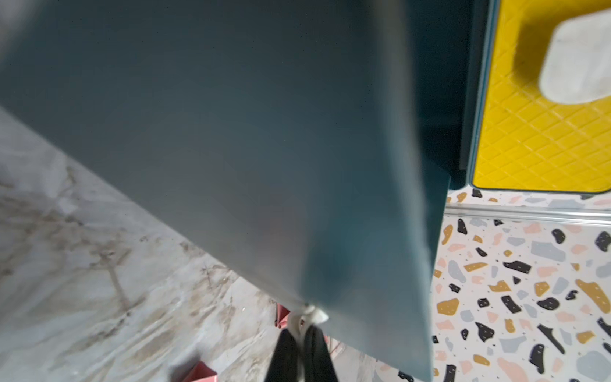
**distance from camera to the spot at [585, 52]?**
0.097m

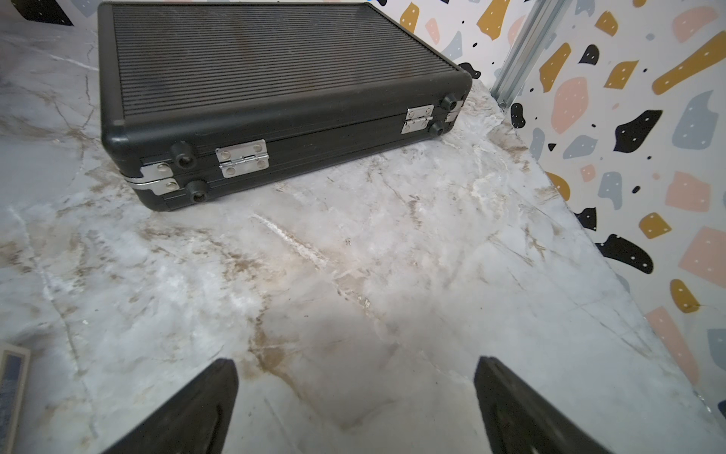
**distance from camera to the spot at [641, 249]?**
0.253m

